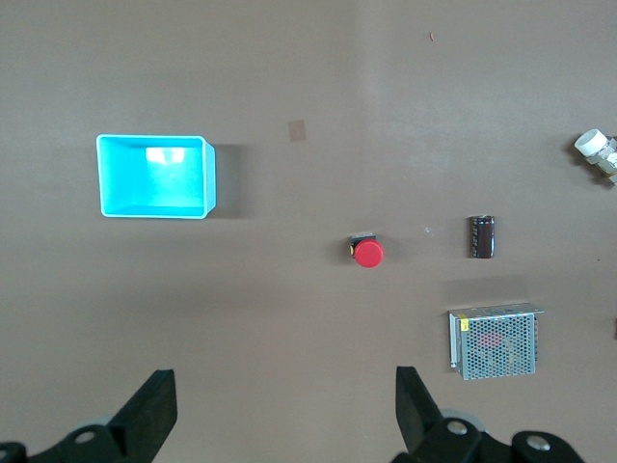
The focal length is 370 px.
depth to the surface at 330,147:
550 mm
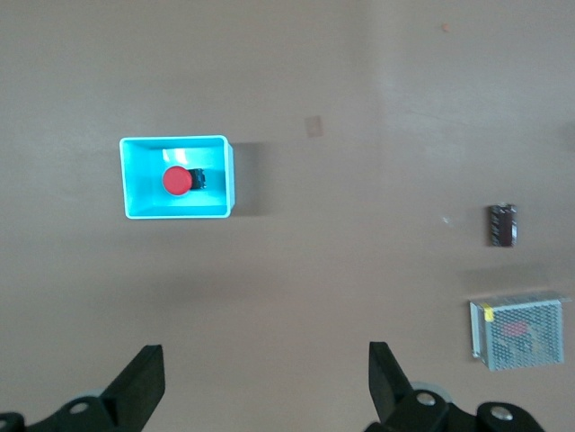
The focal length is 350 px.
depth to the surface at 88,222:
547 mm
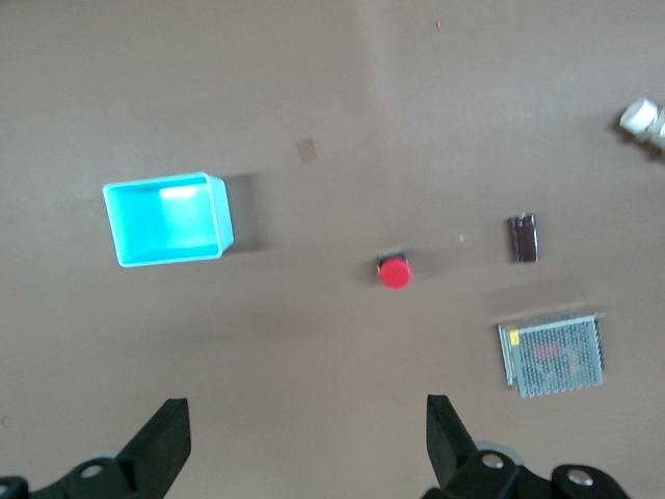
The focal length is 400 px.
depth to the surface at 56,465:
688 mm
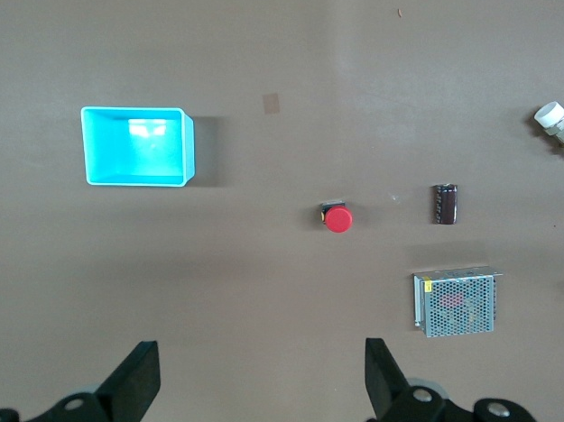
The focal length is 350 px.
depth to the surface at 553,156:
540 mm
